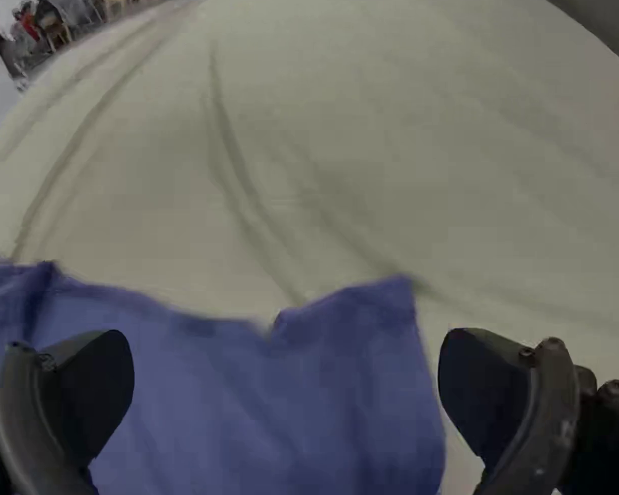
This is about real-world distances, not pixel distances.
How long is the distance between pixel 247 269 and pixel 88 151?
309mm

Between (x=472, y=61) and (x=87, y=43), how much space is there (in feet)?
4.079

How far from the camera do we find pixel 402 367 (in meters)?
0.156

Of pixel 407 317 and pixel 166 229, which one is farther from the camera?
pixel 166 229

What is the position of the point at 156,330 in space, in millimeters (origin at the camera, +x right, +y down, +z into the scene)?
(-108, 64, 184)

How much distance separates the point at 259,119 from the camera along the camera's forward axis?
274 mm

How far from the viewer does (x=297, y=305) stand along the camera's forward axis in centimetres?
18.6

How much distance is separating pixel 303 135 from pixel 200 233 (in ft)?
0.433

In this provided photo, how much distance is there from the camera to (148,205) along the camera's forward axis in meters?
0.239

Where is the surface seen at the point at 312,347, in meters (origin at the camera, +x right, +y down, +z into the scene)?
(0.002, 0.060, 0.165)

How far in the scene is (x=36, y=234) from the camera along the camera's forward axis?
0.801 feet

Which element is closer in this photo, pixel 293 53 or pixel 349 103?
pixel 349 103

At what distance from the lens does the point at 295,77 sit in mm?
303

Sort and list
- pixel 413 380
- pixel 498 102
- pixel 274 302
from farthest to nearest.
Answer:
pixel 498 102, pixel 274 302, pixel 413 380

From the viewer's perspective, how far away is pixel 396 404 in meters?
0.147

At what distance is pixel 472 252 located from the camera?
187mm

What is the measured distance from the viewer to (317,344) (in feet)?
0.543

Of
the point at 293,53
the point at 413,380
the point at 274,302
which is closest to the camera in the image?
the point at 413,380

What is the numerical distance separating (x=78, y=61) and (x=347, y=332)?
3.330 ft

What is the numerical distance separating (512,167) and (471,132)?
5.4 cm

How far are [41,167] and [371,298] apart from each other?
0.500 meters

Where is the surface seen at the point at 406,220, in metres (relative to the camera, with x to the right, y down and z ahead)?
(0.072, -0.018, 0.204)
